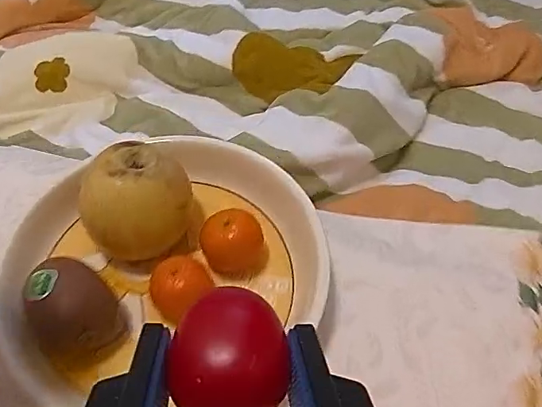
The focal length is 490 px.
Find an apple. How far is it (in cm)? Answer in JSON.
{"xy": [133, 196], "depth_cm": 27.2}
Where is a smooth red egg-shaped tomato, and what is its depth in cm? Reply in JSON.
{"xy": [230, 354], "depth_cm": 10.1}
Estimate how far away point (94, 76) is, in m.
0.73
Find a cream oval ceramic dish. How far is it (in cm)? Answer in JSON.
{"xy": [230, 175], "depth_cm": 32.8}
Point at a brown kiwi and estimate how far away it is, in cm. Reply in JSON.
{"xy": [71, 308], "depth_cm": 24.8}
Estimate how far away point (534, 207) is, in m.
0.47
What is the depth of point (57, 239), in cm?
32.3
